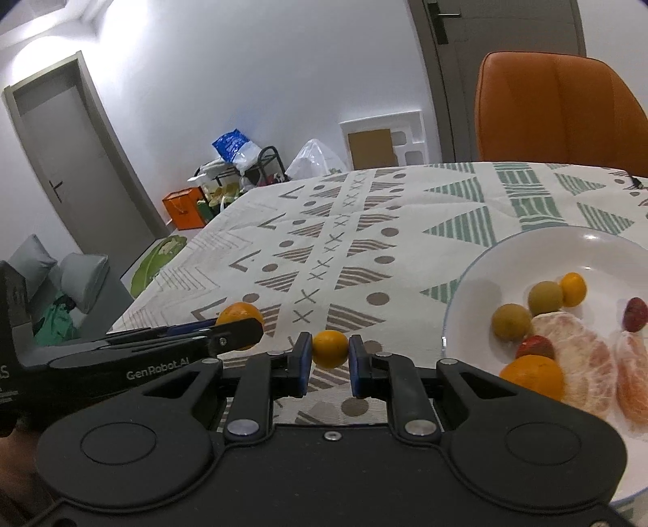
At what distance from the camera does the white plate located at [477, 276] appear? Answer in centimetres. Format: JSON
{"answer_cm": 19.2}
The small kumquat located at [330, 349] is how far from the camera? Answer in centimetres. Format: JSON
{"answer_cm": 12.9}
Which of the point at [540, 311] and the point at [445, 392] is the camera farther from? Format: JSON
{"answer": "point at [540, 311]"}
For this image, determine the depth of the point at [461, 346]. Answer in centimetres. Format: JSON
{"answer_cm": 16.1}
